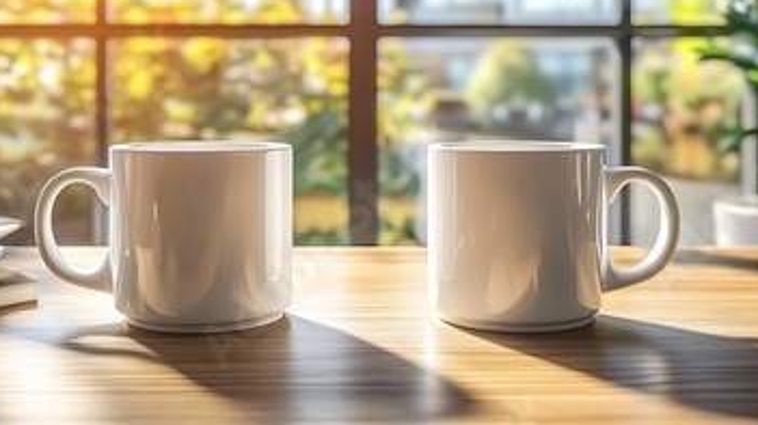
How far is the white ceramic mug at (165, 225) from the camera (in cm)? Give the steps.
Edge pixels: (34, 236), (292, 236)
Physical size ≈ 16.2 cm
Apparent size = 292 − 34 = 258 px
Focal length ≈ 950 px
Distance from the camera = focal length × physical size ÷ apparent size = 950 × 16.2 ÷ 258 = 59.7 cm
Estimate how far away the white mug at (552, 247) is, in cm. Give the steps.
Edge pixels: (427, 236), (678, 236)
Physical size ≈ 15.8 cm
Apparent size = 678 − 427 = 251 px
Distance from the camera = focal length × physical size ÷ apparent size = 950 × 15.8 ÷ 251 = 59.8 cm
